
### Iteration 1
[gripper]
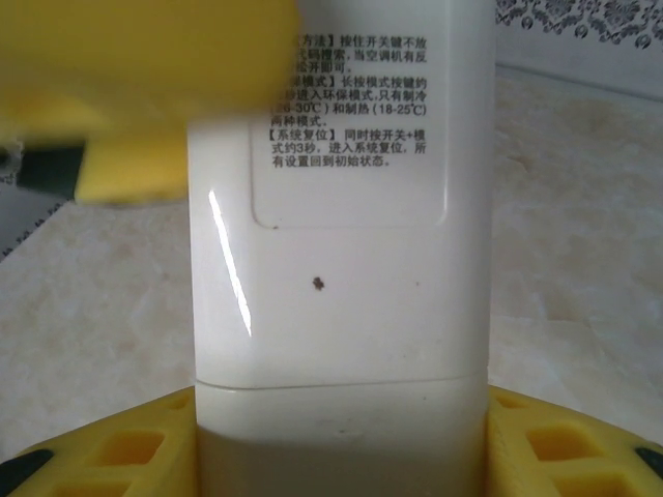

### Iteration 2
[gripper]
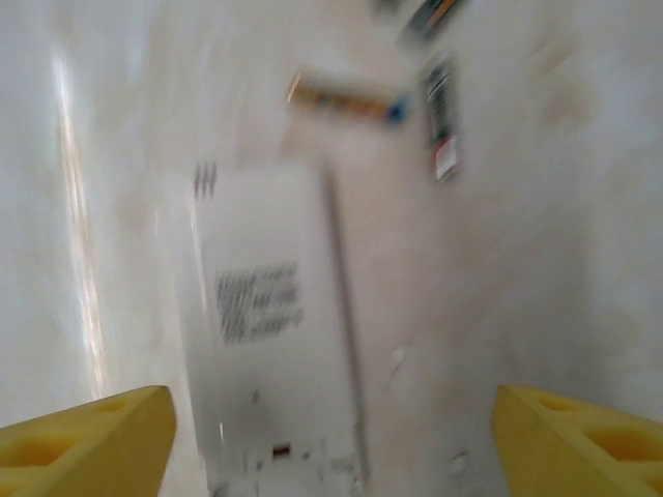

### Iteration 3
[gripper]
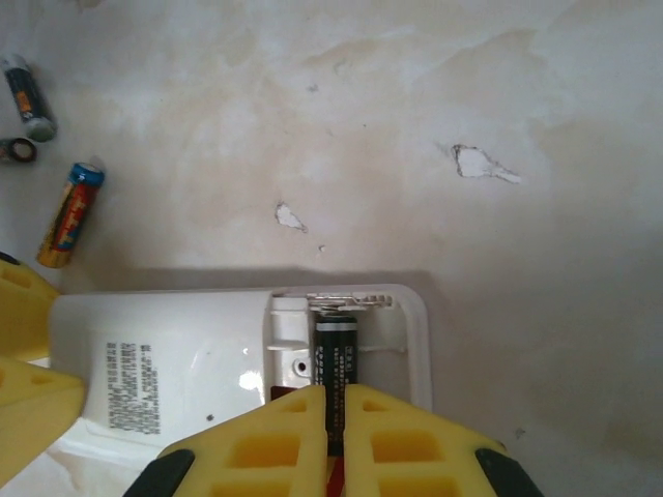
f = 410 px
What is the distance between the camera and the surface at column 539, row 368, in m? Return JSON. {"estimate_m": 0.087}
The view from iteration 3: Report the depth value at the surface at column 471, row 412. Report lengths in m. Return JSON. {"estimate_m": 0.092}
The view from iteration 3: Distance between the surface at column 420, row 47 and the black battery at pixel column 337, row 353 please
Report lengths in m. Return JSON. {"estimate_m": 0.077}
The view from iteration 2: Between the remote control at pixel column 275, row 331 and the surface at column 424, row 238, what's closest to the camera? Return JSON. {"estimate": "remote control at pixel column 275, row 331"}
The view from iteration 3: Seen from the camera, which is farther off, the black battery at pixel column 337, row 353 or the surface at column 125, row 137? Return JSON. {"estimate": "surface at column 125, row 137"}
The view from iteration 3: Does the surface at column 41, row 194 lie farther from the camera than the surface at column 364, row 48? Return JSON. {"estimate": true}
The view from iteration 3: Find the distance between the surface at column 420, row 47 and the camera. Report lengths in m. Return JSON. {"estimate_m": 0.100}
